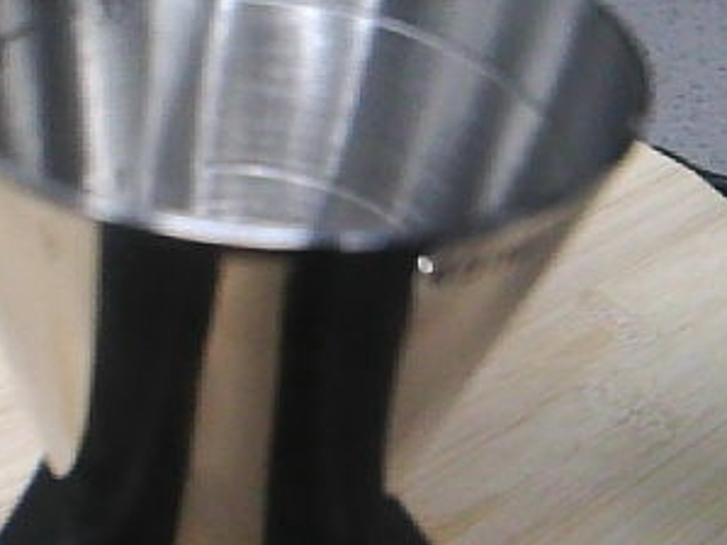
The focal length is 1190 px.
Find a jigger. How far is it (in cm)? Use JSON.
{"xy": [254, 246], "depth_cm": 6.1}
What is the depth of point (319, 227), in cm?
11.8
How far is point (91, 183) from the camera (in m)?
0.103
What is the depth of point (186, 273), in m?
0.064
